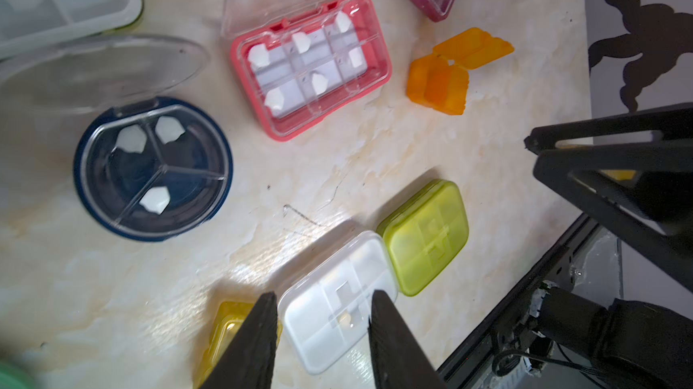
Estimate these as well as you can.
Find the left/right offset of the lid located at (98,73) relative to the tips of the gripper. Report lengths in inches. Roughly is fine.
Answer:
5 inches left
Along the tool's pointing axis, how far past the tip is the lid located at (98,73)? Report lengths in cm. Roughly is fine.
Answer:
9 centimeters
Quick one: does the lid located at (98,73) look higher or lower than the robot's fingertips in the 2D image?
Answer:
higher
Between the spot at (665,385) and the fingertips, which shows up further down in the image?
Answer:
the spot at (665,385)
